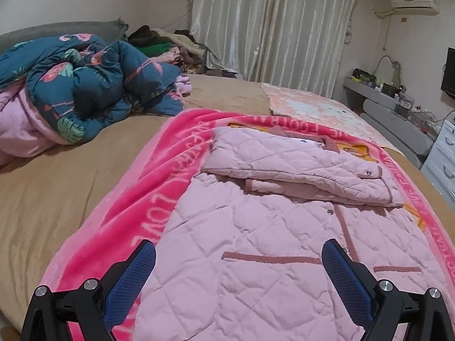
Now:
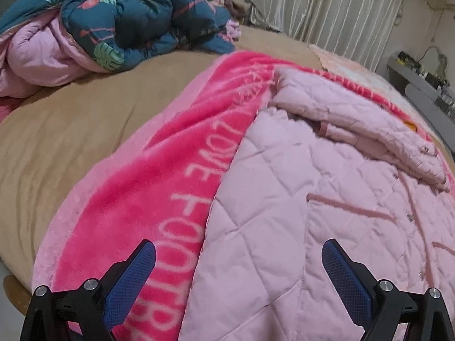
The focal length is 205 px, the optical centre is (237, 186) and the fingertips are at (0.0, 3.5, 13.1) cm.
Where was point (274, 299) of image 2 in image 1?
[192, 336]
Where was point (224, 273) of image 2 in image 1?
[151, 318]
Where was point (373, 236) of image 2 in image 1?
[285, 281]
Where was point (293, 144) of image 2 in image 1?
[216, 208]
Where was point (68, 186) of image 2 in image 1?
[48, 256]
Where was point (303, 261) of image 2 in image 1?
[215, 307]
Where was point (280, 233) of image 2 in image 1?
[193, 288]
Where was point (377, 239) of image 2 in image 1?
[291, 283]
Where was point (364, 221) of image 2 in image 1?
[277, 269]
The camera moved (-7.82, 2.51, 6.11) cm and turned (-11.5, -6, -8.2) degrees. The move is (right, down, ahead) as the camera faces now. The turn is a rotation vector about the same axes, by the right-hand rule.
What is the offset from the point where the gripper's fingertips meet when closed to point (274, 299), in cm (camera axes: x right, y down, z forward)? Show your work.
In image 1: (192, 336)
Lens distortion: too large to triangulate
Depth ≈ 13.8 cm
Right of the camera ≈ 2.9 cm
Down from the camera ≈ 8.7 cm
From the fingertips = (right, down, depth) - fingertips = (2.9, 8.7, 13.8) - (0.0, 3.5, 13.1) = (2.9, 5.2, 0.7) cm
If I closed now, would that point be between the fingertips? no
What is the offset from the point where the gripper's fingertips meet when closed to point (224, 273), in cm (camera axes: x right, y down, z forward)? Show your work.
In image 1: (151, 318)
Lens distortion: too large to triangulate
Depth ≈ 14.3 cm
Right of the camera ≈ -1.0 cm
Down from the camera ≈ 6.5 cm
From the fingertips = (right, down, depth) - fingertips = (-1.0, 6.5, 14.3) - (0.0, 3.5, 13.1) = (-1.0, 3.0, 1.2) cm
If I closed now, would that point be between the fingertips? no
